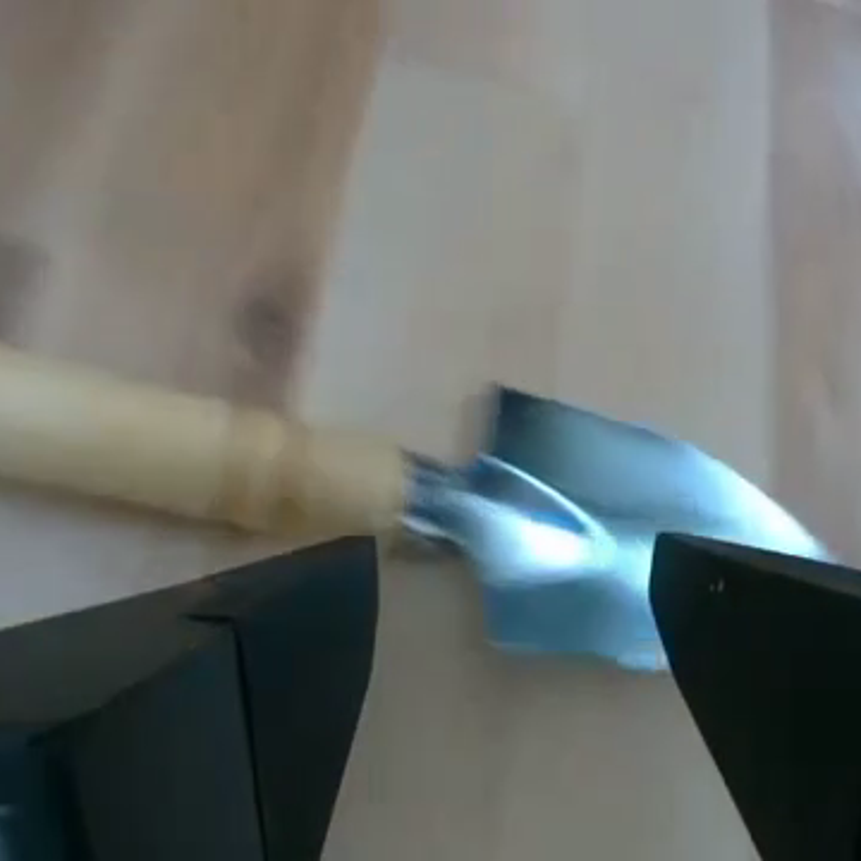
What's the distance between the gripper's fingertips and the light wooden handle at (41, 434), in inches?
Approximately 2.8 inches
